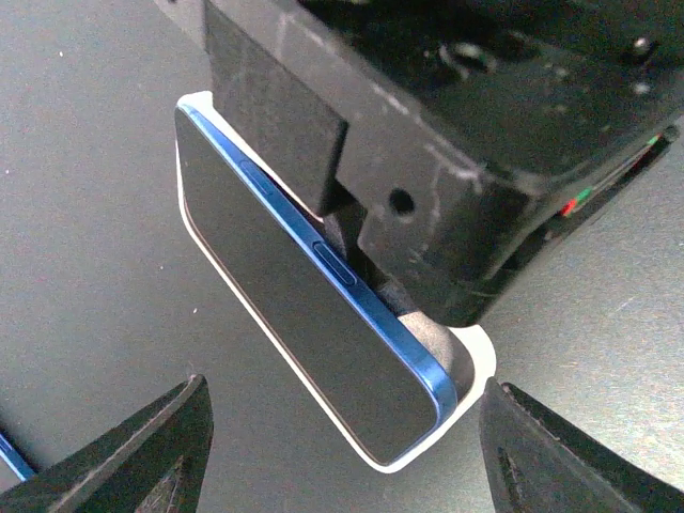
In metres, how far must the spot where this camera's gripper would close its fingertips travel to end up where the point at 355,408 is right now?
0.052

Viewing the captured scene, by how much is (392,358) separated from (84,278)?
0.204 meters

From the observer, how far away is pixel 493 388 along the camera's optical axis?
8.8cm

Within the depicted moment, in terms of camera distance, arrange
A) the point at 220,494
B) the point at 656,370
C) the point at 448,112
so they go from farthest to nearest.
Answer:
1. the point at 220,494
2. the point at 656,370
3. the point at 448,112

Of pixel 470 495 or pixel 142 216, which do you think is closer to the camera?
pixel 470 495

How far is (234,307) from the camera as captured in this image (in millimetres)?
199

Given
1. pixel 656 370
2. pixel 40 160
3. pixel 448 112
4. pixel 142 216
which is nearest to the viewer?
pixel 448 112

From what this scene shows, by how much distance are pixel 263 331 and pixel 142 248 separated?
88 mm

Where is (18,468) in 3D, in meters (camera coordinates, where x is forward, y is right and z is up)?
(0.224, -0.175, -0.113)

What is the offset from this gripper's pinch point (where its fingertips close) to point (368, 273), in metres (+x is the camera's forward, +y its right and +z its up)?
(0.027, 0.007, 0.029)

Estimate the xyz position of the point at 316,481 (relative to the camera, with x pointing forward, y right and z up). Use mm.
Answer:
(173, -11, -92)

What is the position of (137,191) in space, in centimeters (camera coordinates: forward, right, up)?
(23.2, -11.4, 3.8)

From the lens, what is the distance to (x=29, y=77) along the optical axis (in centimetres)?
28.3

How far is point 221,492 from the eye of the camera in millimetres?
188

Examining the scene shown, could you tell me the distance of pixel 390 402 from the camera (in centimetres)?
12.4

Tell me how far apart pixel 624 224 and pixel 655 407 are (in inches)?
2.45

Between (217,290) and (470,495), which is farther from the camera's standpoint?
(217,290)

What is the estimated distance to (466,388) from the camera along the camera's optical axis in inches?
4.45

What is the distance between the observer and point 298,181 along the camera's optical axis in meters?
0.049

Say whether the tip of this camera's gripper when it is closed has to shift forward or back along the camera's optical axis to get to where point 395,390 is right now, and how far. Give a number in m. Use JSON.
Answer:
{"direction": "forward", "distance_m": 0.023}

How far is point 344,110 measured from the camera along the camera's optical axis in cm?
4.0

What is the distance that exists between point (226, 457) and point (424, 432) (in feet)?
0.371

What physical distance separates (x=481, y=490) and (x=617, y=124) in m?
0.147

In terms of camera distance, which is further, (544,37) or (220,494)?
(220,494)

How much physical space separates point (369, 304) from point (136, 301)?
0.158 meters

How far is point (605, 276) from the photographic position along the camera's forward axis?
0.147 metres

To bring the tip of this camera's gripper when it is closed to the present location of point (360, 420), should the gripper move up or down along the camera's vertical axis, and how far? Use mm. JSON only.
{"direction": "down", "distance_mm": 23}
